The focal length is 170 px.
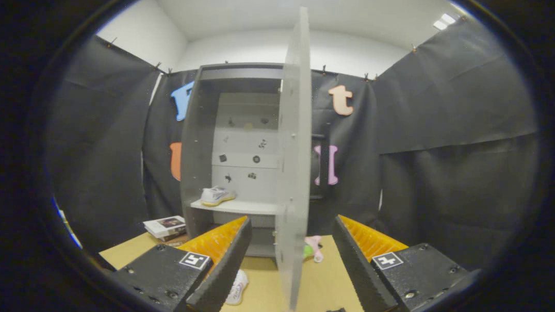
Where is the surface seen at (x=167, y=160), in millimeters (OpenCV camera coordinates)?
(-797, 38, 1010)

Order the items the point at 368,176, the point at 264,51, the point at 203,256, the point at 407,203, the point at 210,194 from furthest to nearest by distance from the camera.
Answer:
the point at 264,51 → the point at 368,176 → the point at 407,203 → the point at 210,194 → the point at 203,256

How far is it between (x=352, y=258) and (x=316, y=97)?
3.918ft

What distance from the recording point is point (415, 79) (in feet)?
1.977

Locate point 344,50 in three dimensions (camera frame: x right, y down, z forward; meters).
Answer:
(0.653, -1.231, 1.250)

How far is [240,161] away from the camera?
0.829 m

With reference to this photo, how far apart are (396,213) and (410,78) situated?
0.988 metres

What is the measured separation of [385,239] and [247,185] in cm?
77.8

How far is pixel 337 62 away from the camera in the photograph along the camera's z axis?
3.965 feet

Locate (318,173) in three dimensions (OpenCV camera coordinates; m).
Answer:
(0.259, 0.129, 1.032)

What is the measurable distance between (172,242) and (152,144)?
817mm

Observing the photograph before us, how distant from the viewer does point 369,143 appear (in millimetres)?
1033

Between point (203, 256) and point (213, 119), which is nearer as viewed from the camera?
point (203, 256)

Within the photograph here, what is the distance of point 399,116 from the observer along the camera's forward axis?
31.95 inches

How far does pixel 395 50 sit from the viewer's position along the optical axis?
3.980 ft

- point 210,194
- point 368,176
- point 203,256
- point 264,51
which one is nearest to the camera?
point 203,256

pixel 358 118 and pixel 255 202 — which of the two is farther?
pixel 358 118

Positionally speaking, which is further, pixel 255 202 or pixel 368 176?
pixel 368 176

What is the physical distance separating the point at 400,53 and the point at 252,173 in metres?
2.297

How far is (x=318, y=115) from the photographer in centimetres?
109.2

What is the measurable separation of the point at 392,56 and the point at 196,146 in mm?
2183

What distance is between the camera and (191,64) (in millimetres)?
1395

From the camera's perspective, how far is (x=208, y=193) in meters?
0.559
